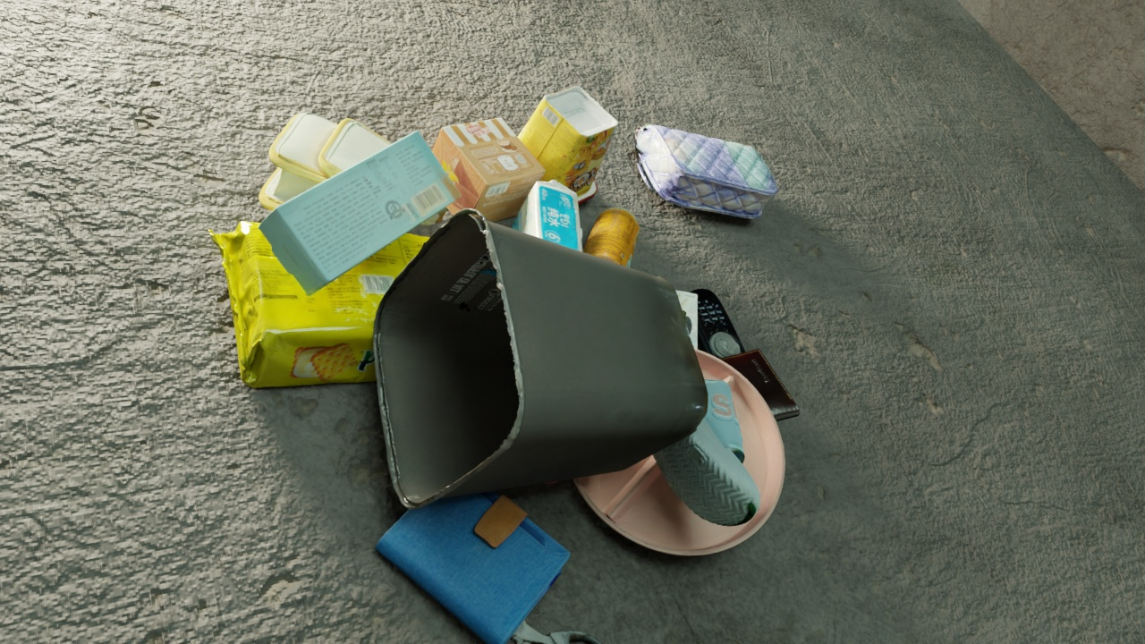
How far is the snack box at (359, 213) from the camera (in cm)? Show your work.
Edge pixels: (279, 260), (437, 159)
Actual span ≈ 16.9 cm
Span in the image = √((437 − 279)² + (260 − 159)²) = 188 px
Focal length ≈ 820 px
Distance = focal length × actual span ÷ span in the image = 820 × 16.9 ÷ 188 = 73.7 cm
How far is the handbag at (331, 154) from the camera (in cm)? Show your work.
Edge pixels: (260, 205), (385, 137)
Actual span ≈ 14.5 cm
Span in the image = √((385 − 260)² + (205 − 137)²) = 142 px
Distance = focal length × actual span ÷ span in the image = 820 × 14.5 ÷ 142 = 83.7 cm
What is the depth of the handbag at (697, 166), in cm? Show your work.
Edge pixels: (636, 158), (777, 190)
Actual span ≈ 20.8 cm
Span in the image = √((777 − 636)² + (190 − 158)²) = 145 px
Distance = focal length × actual span ÷ span in the image = 820 × 20.8 ÷ 145 = 117.6 cm
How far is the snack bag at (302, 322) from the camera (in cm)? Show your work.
Edge pixels: (211, 238), (427, 238)
Actual span ≈ 20.5 cm
Span in the image = 427 − 211 = 216 px
Distance = focal length × actual span ÷ span in the image = 820 × 20.5 ÷ 216 = 77.8 cm
